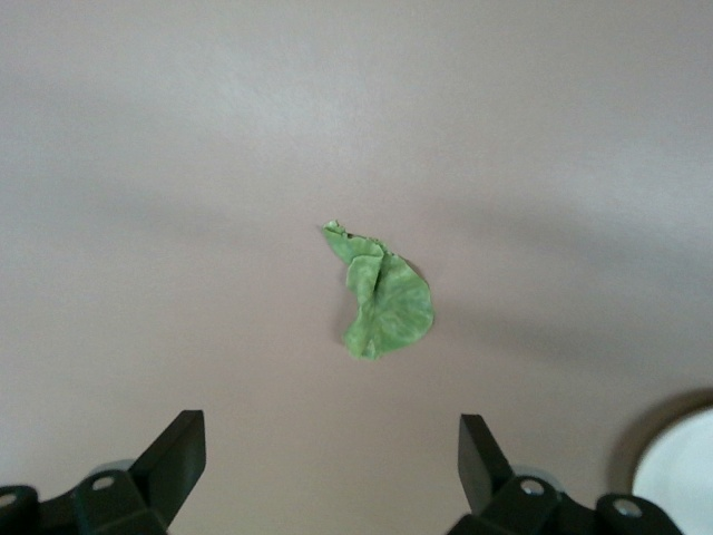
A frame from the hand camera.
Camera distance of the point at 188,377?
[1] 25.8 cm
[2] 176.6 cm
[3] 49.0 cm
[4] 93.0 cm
[3]
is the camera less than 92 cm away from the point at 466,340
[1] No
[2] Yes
[2]
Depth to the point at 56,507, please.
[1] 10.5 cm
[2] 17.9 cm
[1]
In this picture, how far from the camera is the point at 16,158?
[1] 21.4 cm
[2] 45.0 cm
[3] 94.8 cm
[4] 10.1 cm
[2]
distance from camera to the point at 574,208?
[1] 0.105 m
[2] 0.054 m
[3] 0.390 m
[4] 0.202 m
[3]
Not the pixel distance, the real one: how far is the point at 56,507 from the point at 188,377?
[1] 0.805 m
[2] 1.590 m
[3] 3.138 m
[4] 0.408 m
[4]
